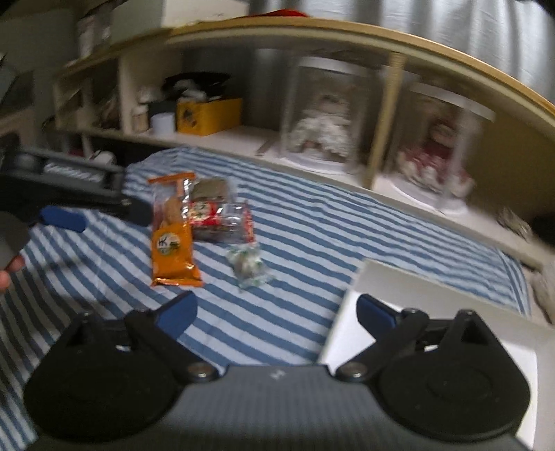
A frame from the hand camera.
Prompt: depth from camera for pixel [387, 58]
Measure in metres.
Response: About 0.346 metres

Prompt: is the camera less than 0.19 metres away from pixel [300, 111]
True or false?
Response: False

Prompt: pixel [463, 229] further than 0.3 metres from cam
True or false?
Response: True

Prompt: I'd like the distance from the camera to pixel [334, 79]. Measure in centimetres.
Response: About 41.3 centimetres

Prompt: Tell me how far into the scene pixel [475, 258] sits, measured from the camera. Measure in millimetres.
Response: About 330 millimetres

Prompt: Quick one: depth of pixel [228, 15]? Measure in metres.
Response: About 0.508 metres

